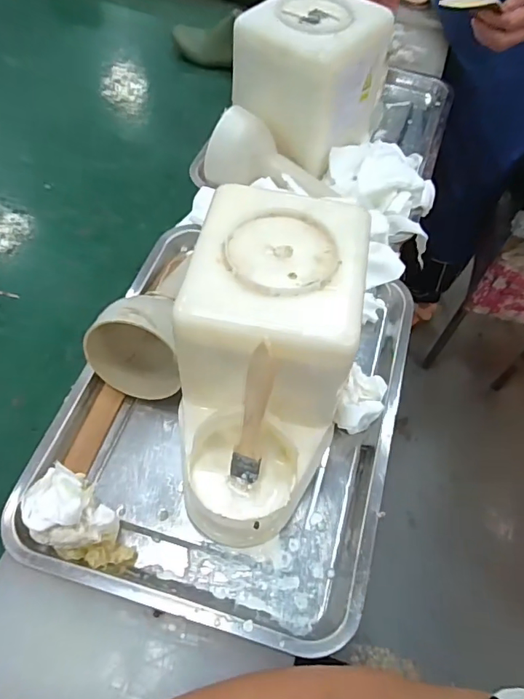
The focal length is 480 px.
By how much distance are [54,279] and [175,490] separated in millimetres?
337

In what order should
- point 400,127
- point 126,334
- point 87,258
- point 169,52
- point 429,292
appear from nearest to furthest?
point 126,334 → point 87,258 → point 400,127 → point 169,52 → point 429,292

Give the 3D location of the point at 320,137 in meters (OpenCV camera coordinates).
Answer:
(0.069, -0.248, 0.595)

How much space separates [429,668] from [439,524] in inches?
12.24

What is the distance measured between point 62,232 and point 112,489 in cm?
37.8

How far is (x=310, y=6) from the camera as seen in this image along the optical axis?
56.4 centimetres

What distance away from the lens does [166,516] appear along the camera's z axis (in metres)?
0.39

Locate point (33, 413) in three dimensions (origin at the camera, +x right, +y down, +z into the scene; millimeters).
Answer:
(-242, 70, 501)

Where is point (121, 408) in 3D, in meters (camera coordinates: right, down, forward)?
(-0.134, 0.058, 0.451)

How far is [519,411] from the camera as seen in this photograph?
4.448ft

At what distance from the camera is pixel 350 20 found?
55.7cm

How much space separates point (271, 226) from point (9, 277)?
37.9 centimetres

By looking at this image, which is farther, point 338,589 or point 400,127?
point 400,127

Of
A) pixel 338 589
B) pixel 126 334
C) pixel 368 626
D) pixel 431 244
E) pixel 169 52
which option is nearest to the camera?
pixel 338 589

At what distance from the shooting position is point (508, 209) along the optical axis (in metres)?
1.14

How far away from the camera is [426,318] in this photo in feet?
4.86

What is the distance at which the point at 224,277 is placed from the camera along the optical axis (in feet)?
1.10

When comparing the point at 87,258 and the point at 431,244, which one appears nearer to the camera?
the point at 87,258

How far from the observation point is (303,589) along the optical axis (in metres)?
0.37

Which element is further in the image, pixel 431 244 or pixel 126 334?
pixel 431 244

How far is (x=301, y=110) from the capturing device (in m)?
0.56

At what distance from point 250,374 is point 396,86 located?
27.22 inches

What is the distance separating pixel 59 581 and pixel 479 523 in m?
1.10
